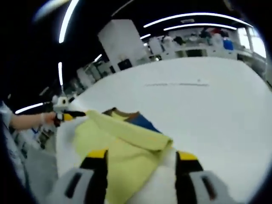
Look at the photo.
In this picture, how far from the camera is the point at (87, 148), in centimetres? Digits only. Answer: 21.7
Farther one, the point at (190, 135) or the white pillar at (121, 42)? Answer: white pillar at (121, 42)
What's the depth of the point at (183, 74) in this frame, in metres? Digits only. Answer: 0.378
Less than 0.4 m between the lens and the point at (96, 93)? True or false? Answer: false
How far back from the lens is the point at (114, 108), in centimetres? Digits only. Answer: 33.7
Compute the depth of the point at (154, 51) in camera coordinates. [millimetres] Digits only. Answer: 2026
